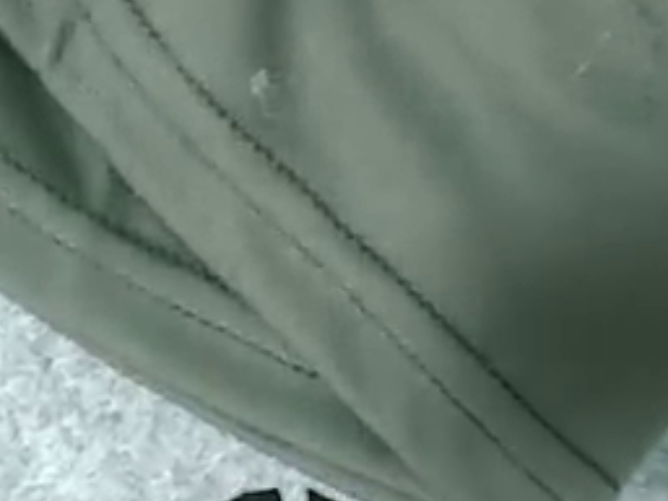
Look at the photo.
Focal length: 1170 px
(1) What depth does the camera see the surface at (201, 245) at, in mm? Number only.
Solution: 170
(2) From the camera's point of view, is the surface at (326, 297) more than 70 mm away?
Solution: yes
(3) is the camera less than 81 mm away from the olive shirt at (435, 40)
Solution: no
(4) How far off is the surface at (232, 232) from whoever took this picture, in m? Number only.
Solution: 0.169
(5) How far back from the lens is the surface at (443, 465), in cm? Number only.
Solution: 16.3
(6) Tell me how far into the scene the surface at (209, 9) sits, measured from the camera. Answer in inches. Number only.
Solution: 6.5
